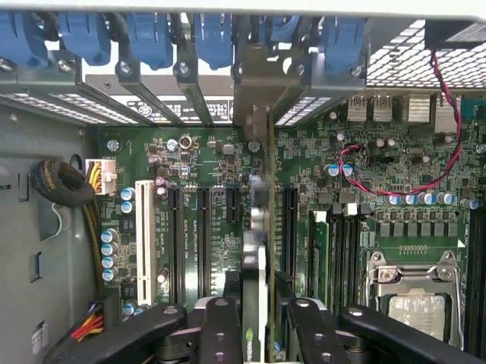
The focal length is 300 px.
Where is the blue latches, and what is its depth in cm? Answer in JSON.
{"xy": [153, 37], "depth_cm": 8.9}
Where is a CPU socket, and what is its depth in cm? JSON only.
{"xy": [414, 296], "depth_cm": 22.0}
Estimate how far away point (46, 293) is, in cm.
16.4
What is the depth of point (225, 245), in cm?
21.8
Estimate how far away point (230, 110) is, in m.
0.164
